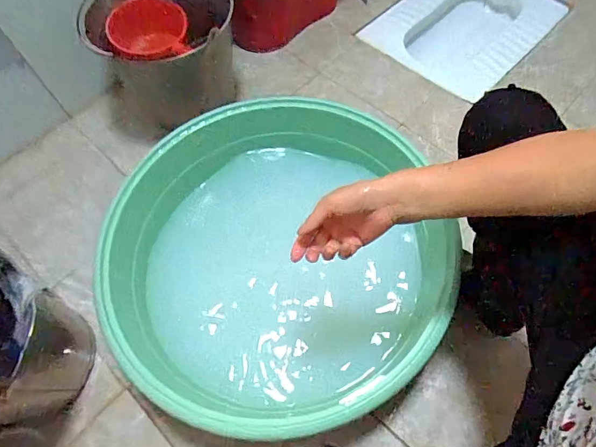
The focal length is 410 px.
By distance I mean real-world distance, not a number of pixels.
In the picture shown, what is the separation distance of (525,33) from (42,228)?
1503 millimetres

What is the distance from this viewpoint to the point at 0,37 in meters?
0.936

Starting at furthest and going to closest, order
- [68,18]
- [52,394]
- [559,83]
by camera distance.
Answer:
[559,83]
[68,18]
[52,394]

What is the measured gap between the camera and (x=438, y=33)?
1.331m

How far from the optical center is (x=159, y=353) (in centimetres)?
75.9

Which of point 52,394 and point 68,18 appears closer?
point 52,394

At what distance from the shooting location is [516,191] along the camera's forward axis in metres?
0.414

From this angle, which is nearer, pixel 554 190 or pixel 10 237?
pixel 554 190

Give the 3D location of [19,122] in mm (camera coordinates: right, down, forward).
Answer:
(-700, -256, 1049)

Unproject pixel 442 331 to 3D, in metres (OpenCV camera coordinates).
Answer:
(0.239, 0.178, 0.666)

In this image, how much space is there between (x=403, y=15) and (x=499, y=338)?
1.054m

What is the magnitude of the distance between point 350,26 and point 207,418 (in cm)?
132.5

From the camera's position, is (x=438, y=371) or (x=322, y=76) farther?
(x=322, y=76)

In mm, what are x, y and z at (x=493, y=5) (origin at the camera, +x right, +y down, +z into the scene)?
(662, -737, 1352)

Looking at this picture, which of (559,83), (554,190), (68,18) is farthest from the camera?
(559,83)

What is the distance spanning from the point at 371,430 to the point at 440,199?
1.707ft

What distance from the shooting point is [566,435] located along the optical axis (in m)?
0.367

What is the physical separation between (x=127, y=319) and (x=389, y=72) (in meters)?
1.000

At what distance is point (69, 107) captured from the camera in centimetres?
110.1

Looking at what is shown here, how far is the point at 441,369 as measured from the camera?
2.660ft

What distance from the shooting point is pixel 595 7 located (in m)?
1.221

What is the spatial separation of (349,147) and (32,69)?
2.623 feet

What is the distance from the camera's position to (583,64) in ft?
4.075
